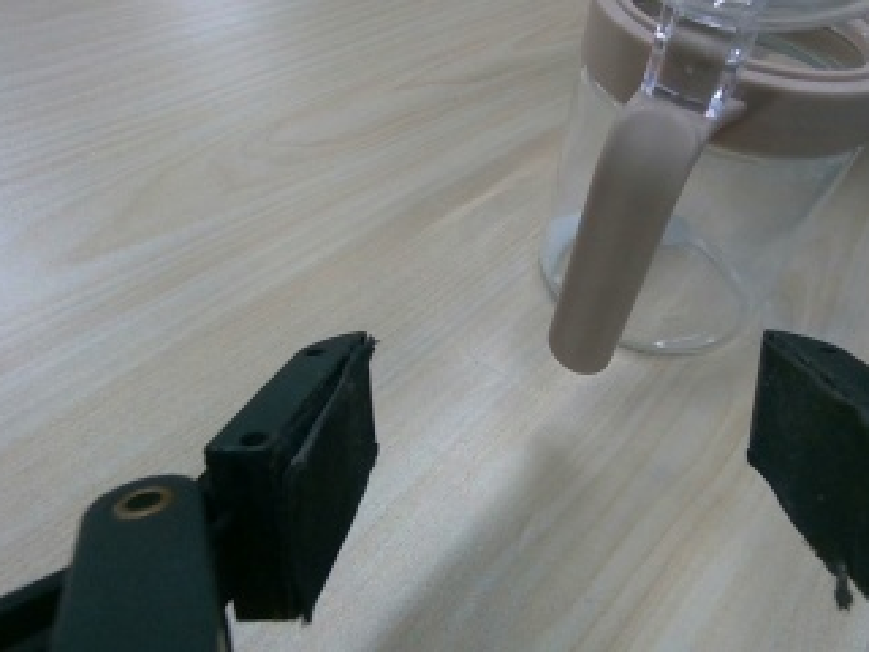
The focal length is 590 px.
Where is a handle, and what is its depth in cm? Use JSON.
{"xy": [655, 139], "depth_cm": 11.3}
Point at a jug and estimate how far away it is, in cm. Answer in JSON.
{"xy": [639, 234], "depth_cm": 12.2}
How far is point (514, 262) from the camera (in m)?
0.213
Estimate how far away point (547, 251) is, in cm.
20.3
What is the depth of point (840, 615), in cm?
14.4
